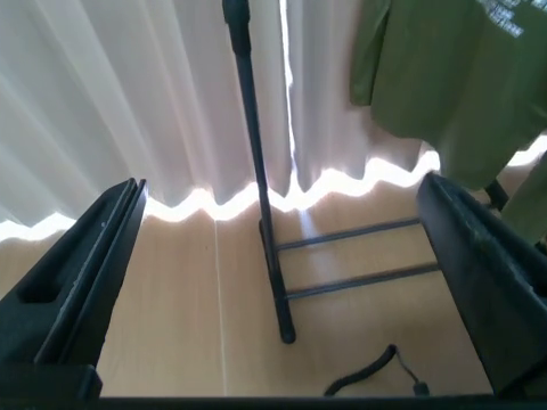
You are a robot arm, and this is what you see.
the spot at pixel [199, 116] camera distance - 944 millimeters
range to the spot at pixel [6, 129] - 914 millimeters
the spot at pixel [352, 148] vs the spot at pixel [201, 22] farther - The spot at pixel [352, 148]
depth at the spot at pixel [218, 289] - 1119 millimeters
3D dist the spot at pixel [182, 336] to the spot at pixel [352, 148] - 755 millimeters
